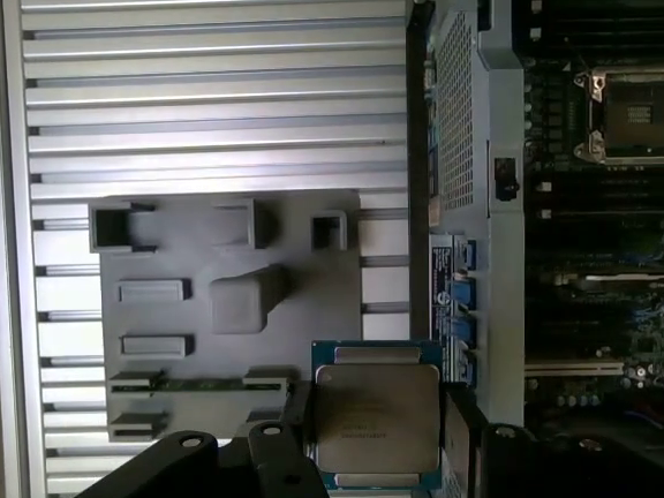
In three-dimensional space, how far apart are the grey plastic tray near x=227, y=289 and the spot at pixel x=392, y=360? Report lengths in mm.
115 millimetres
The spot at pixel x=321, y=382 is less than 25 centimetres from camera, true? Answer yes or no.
Yes
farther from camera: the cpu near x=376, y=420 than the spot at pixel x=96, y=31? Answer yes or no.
No
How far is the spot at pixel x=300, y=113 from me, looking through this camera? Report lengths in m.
0.381 metres
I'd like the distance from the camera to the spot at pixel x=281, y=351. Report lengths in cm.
38.1 centimetres
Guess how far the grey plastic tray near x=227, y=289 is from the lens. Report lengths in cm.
24.1 centimetres
